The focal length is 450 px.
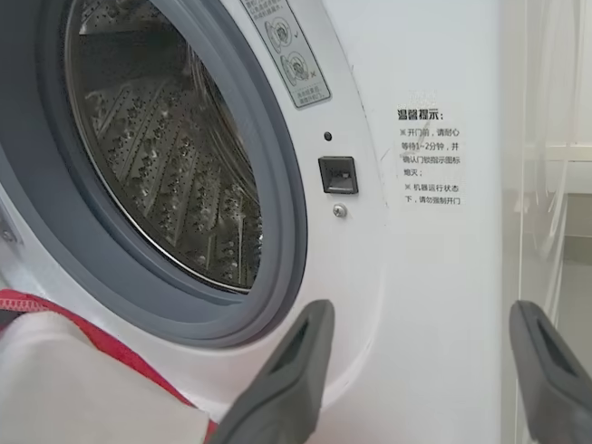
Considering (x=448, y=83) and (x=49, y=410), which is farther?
(x=49, y=410)

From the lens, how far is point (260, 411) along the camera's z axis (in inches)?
2.91

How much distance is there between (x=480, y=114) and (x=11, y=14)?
37.0 centimetres

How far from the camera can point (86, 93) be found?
514mm

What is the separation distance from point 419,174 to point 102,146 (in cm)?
46.2

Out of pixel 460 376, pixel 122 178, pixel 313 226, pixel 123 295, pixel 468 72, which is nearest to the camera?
pixel 468 72

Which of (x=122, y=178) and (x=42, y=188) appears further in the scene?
(x=122, y=178)

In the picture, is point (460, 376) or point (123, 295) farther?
point (123, 295)

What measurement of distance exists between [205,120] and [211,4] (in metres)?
0.43

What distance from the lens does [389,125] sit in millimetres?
206

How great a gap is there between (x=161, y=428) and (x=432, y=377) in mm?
158

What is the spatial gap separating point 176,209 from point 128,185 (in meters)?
0.06

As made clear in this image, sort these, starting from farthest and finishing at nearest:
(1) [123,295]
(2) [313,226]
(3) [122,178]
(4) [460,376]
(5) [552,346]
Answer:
(3) [122,178] > (1) [123,295] > (2) [313,226] > (4) [460,376] > (5) [552,346]

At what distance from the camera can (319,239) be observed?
287mm

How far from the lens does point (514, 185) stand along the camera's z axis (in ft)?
0.65

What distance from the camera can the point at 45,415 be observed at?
248 mm

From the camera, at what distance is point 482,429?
0.25 meters

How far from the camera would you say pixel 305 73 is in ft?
0.79

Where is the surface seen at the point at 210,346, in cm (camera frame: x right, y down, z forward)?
(-7.3, 10.9, 41.1)

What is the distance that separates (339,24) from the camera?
20.0 centimetres

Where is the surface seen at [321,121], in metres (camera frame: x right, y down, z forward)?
(0.014, -0.055, 0.249)

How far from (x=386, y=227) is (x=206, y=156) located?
0.50 meters

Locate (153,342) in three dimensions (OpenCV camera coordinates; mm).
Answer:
(-134, 116, 465)
